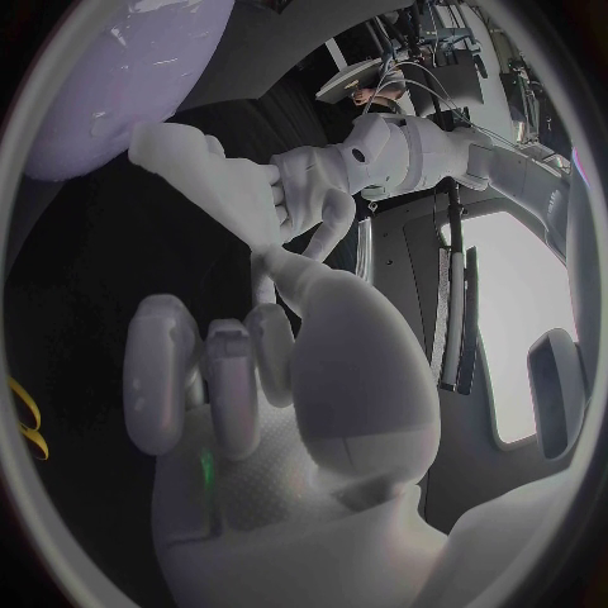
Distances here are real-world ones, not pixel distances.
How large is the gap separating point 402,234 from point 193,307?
2.464 m

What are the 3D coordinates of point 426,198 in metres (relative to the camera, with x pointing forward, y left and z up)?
(2.036, -1.969, 1.302)

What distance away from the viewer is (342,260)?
1.914m

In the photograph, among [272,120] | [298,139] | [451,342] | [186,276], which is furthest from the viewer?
[298,139]

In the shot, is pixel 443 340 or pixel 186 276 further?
pixel 186 276

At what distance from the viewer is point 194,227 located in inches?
22.15

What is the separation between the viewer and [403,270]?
1769mm

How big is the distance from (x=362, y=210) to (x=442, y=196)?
1375mm

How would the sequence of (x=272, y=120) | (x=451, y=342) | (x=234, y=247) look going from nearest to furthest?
(x=451, y=342) < (x=234, y=247) < (x=272, y=120)

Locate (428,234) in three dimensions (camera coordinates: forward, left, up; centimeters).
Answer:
(172.6, -162.6, 68.5)

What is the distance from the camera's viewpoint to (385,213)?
100.01 inches

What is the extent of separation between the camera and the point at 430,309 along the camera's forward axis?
133.7cm

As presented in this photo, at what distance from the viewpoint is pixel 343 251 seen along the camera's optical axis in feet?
6.522

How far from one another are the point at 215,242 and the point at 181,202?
19.5 centimetres

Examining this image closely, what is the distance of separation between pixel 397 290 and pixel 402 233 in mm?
834

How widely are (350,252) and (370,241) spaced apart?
1.789 feet

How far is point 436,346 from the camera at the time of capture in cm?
39.8

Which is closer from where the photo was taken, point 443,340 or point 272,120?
point 443,340

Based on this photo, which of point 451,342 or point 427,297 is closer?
point 451,342

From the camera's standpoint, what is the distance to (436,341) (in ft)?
1.314

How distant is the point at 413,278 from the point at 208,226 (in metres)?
1.913

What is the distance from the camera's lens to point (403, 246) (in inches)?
76.45

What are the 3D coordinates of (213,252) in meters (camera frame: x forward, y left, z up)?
(0.633, 0.348, 0.164)
